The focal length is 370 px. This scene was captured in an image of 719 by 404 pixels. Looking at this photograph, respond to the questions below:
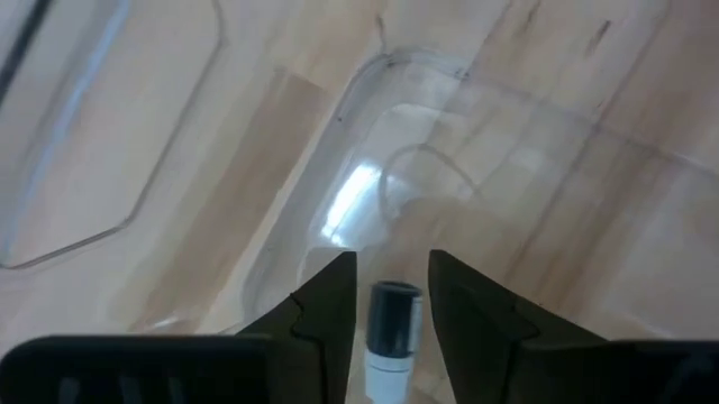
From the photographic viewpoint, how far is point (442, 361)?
14.2 cm

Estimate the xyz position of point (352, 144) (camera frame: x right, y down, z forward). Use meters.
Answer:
(-0.004, -0.026, 0.155)

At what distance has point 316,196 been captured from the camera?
0.511ft

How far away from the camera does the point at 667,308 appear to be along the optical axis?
0.131 meters

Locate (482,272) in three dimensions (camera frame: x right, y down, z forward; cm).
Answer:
(4.7, 2.6, 14.3)

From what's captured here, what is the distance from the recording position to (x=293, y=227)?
15.7 cm

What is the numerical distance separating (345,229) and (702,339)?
13.6 cm

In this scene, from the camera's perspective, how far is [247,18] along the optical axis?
0.167 m

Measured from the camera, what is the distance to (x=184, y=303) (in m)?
0.163

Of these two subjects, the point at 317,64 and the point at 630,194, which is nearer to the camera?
the point at 630,194

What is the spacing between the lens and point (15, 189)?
0.604 feet

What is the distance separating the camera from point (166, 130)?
0.559ft

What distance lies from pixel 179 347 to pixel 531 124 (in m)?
0.144

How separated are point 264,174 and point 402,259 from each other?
7.1cm

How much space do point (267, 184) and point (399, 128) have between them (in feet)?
0.203

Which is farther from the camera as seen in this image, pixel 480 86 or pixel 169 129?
pixel 169 129

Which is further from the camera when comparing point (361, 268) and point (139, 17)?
point (139, 17)
